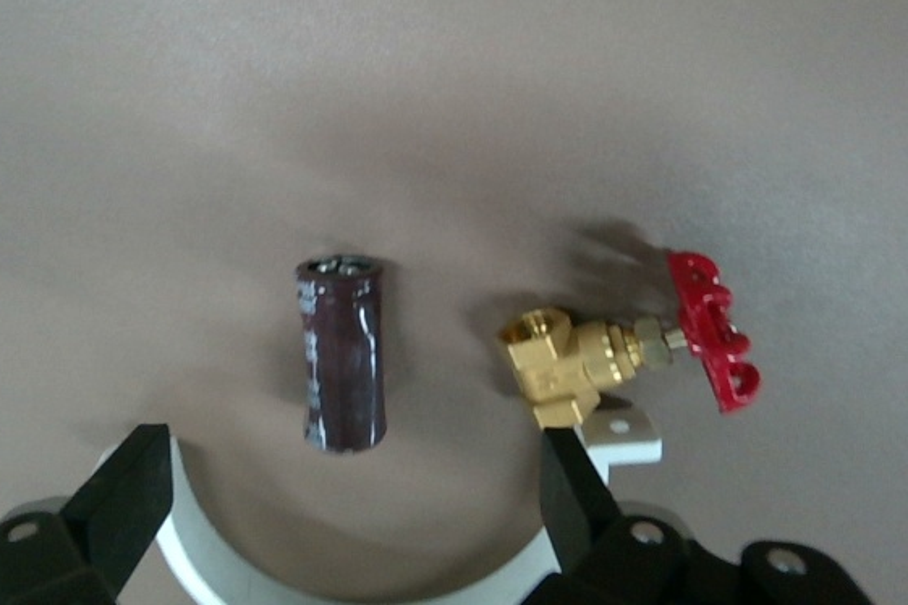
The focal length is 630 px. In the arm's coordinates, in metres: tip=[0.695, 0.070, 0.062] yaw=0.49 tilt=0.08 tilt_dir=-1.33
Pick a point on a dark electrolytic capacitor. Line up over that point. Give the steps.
Dark electrolytic capacitor: at (342, 350)
Spot straight below the gripper: (366, 390)
Error right in the picture ≈ -0.007 m
Error up in the picture ≈ 0.014 m
Picture right, in the arm's axes = (cos(yaw), sin(yaw)) = (cos(0.49), sin(0.49)) = (0.882, 0.471)
Picture up, in the arm's axes = (-sin(yaw), cos(yaw)) = (-0.471, 0.882)
Move = error right * picture right + error up * picture up = -0.007 * (0.882, 0.471) + 0.014 * (-0.471, 0.882) = (-0.013, 0.009) m
Target = tip + move = (0.695, 0.070) + (-0.013, 0.009) = (0.682, 0.079) m
Distance to move = sqrt((-0.013)^2 + 0.009^2) = 0.016 m
Already lined up (within 0.02 m)? 0.016 < 0.02, so yes
